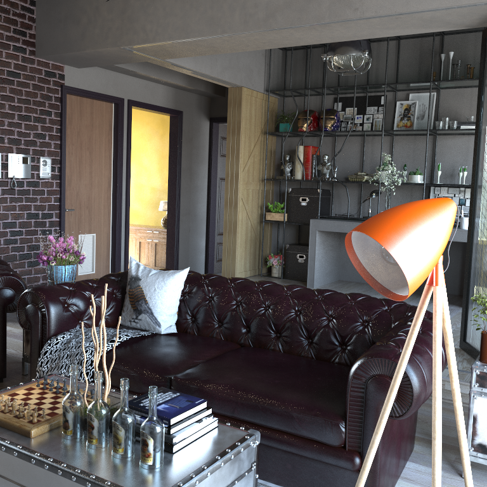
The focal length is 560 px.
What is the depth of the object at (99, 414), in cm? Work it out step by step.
Endpoints: (97, 370), (97, 449)
True size ≈ 29.9 cm
Apparent size = 449 - 370 = 79 px
Depth = focal length × true size / apparent size = 560 × 29.9 / 79 = 211.9 cm
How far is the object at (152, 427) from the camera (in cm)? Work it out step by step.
Endpoints: (152, 385), (151, 469)
True size ≈ 29.8 cm
Apparent size = √((152 - 151)² + (469 - 385)²) = 84 px
Depth = focal length × true size / apparent size = 560 × 29.8 / 84 = 198.7 cm
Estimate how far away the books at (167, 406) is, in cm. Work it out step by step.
Endpoints: (128, 402), (206, 406)
True size ≈ 31.8 cm
Apparent size = √((206 - 128)² + (406 - 402)²) = 78 px
Depth = focal length × true size / apparent size = 560 × 31.8 / 78 = 228.3 cm
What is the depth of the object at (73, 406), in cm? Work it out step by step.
Endpoints: (74, 364), (74, 439)
True size ≈ 29.5 cm
Apparent size = 439 - 364 = 75 px
Depth = focal length × true size / apparent size = 560 × 29.5 / 75 = 220.3 cm
